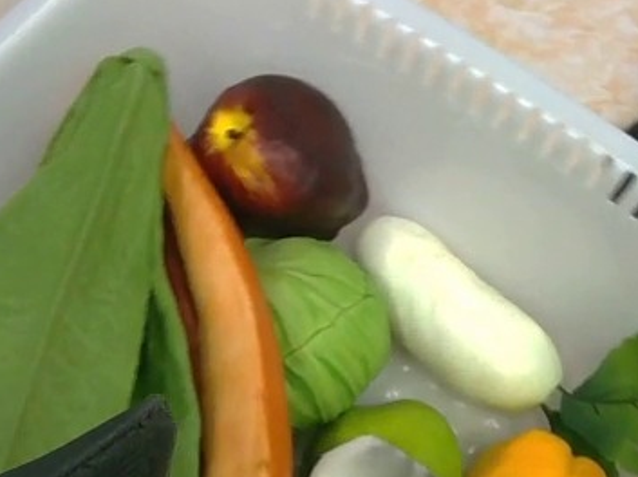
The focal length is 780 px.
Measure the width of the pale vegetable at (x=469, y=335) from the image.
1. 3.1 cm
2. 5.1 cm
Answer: 2
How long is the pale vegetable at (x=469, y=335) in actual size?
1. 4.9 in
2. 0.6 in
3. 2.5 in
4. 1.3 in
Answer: 1
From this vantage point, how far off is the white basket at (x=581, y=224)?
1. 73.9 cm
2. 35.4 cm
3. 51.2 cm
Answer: 2
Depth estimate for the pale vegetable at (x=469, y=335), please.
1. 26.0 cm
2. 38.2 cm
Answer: 2
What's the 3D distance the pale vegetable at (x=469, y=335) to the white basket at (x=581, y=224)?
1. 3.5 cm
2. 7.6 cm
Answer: 2
